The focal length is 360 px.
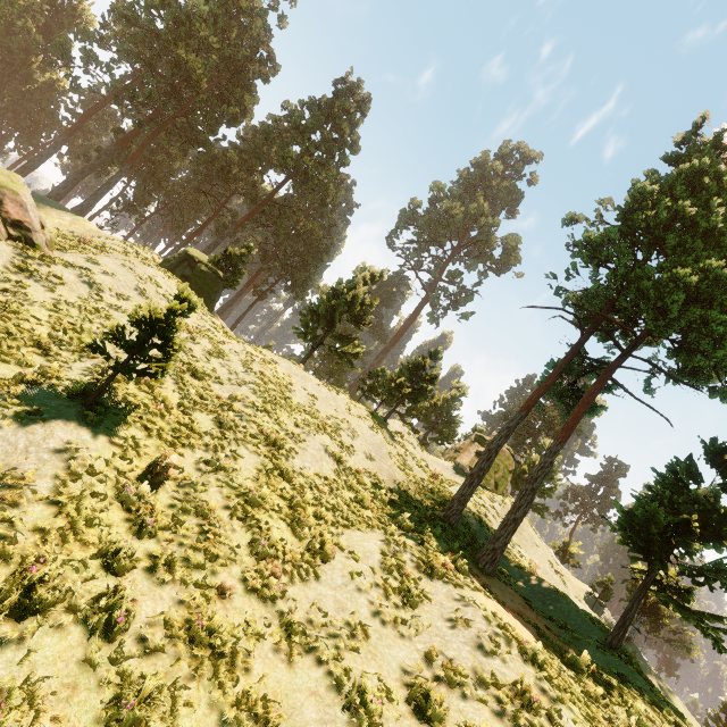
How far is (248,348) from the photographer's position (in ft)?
68.2

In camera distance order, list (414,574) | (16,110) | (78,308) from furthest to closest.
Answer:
(16,110) > (78,308) > (414,574)

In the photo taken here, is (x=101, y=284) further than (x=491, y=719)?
Yes

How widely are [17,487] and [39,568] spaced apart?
5.87 ft

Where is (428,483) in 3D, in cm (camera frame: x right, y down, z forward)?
(352, 645, 1958)

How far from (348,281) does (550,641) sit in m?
22.3

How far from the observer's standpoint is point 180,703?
4879 millimetres

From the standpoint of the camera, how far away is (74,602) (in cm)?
520

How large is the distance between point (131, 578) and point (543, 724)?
7.59 metres

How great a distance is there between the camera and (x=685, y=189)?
56.5 feet

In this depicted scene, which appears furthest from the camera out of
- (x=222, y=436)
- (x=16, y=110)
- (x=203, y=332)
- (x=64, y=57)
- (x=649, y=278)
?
(x=16, y=110)

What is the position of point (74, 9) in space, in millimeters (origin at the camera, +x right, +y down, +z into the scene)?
(-46402, -56794, 58344)

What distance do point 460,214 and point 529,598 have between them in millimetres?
48348

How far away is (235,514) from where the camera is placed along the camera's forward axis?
848 cm

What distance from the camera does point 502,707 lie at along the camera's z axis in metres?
6.54

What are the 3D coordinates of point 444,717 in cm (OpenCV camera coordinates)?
(132, 575, 591)

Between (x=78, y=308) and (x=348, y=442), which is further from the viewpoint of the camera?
(x=348, y=442)

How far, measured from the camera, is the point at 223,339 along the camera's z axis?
66.5 ft

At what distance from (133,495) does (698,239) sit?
21.8 m

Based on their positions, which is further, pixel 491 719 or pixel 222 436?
pixel 222 436

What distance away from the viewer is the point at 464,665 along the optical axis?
23.7 ft

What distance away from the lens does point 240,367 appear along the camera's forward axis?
56.5 feet

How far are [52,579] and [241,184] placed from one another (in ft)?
156
